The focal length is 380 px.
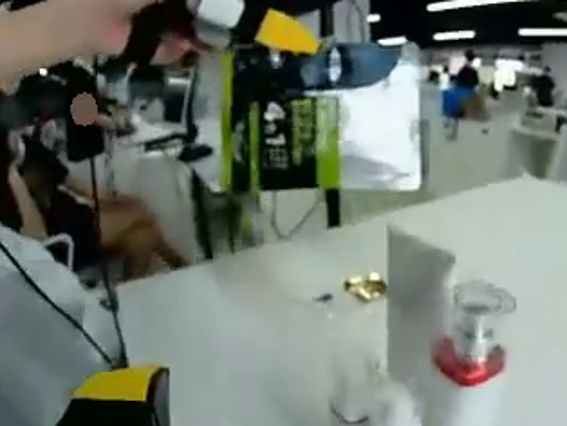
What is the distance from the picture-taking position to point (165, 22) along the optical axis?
27.8 centimetres

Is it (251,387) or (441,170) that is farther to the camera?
(441,170)

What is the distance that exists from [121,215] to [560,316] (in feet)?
5.18

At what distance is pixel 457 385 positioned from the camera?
0.18 metres

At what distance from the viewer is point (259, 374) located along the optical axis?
377 mm

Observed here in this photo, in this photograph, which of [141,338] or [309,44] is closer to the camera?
[309,44]

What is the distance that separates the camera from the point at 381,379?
0.652 feet

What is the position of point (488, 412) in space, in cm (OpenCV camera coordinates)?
(12.1, 12.9, 19.0)

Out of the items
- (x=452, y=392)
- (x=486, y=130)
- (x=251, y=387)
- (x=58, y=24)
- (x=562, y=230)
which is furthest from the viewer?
(x=486, y=130)

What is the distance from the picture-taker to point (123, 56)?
0.960ft

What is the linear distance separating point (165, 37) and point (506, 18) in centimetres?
528.2

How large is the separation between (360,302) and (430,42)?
5.08m

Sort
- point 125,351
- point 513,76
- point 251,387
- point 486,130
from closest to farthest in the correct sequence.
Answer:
1. point 251,387
2. point 125,351
3. point 486,130
4. point 513,76

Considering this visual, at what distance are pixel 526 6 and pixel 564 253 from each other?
4958 mm

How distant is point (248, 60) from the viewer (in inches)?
10.95

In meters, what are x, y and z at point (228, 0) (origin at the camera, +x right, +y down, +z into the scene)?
(-0.047, -0.153, 0.248)

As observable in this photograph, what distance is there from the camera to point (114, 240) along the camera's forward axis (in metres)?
1.44

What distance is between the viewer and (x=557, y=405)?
0.25 metres

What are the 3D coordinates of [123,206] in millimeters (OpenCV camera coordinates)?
(-722, -22, 1603)

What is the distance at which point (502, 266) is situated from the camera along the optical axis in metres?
0.53

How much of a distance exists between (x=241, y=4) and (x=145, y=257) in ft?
4.79

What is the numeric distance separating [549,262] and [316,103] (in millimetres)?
497

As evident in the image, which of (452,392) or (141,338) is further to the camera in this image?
(141,338)
